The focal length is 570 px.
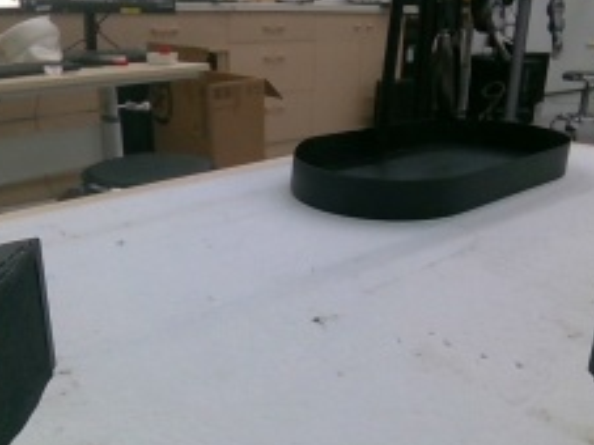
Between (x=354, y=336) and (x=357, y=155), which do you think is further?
(x=357, y=155)

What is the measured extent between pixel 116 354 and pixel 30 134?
71.51 inches

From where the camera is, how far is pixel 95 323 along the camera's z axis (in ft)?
0.872

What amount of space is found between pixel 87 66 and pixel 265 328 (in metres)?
1.635

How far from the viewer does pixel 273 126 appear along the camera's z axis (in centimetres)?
306.7

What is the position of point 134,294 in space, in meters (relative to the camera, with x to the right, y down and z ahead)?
(-0.086, 0.038, 0.296)

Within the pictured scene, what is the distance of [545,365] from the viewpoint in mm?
242

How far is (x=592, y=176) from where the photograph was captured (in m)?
0.528

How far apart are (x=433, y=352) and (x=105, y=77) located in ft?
4.675

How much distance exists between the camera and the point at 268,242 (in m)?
0.368

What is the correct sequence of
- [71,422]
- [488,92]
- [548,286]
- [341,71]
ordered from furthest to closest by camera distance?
[488,92], [341,71], [548,286], [71,422]

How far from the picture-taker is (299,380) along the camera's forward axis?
227mm

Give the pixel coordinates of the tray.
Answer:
(435, 168)

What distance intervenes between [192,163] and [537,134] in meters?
0.912

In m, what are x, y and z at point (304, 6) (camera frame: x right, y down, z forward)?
(0.038, -1.153, 3.061)

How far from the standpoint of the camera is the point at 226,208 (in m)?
0.431

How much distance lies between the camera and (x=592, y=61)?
421.5 centimetres

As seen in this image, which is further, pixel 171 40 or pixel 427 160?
pixel 171 40
